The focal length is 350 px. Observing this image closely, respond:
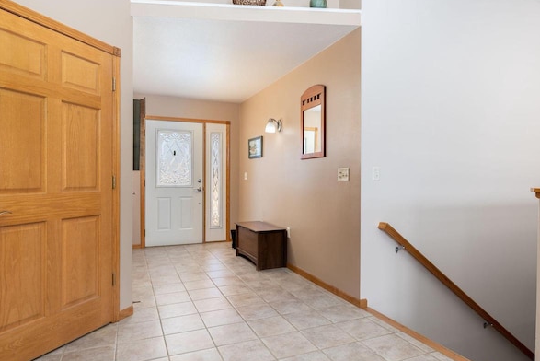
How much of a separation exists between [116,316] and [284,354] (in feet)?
4.40

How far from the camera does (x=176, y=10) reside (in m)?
2.83

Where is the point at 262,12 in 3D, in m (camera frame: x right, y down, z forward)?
(-0.06, -1.41, 2.93)

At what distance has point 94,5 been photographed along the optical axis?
8.13ft

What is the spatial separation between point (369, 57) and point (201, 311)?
2571mm

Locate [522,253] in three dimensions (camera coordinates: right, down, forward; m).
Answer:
(2.77, 0.80, 3.74)

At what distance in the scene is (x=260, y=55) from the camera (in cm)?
369

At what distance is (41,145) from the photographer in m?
2.15

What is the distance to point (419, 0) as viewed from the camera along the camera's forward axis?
3.22m

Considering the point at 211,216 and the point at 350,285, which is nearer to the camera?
the point at 350,285

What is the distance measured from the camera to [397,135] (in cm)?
313

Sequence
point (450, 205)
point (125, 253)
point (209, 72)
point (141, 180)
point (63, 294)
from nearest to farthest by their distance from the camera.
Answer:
point (63, 294)
point (125, 253)
point (450, 205)
point (209, 72)
point (141, 180)

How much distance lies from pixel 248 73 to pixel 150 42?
130 cm

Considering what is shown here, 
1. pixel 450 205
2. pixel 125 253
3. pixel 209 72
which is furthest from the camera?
pixel 209 72

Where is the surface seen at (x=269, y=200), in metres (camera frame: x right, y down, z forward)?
(-0.01, 0.28, 4.87)

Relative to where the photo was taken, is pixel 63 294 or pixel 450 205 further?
pixel 450 205

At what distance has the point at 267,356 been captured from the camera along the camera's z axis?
213cm

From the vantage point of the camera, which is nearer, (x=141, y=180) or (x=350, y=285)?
(x=350, y=285)

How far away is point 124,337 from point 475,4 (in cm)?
432

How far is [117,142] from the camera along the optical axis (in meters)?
2.63

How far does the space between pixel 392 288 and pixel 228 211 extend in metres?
3.44

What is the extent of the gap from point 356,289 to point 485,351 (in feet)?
5.96

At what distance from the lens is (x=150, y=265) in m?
4.37
